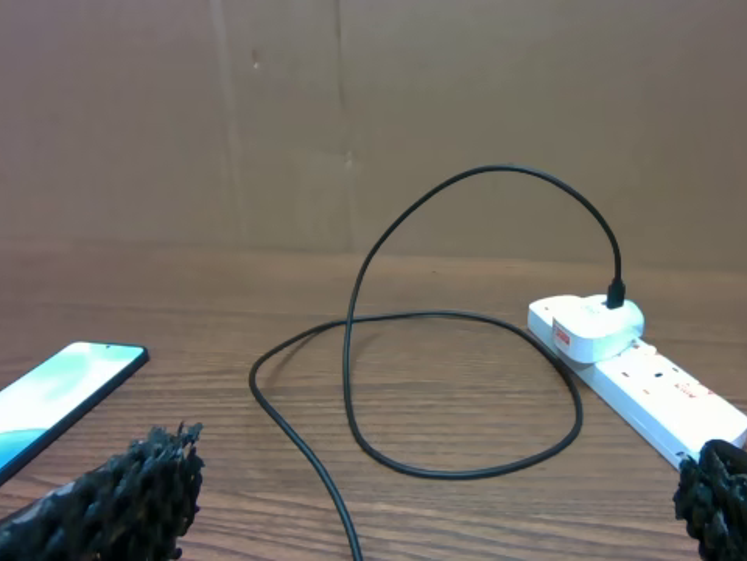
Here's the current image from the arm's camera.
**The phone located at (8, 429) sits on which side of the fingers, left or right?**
left

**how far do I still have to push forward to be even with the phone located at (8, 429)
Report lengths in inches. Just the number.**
7.7

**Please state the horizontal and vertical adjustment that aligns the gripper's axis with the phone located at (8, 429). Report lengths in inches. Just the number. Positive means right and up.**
(-12.0, -6.5)

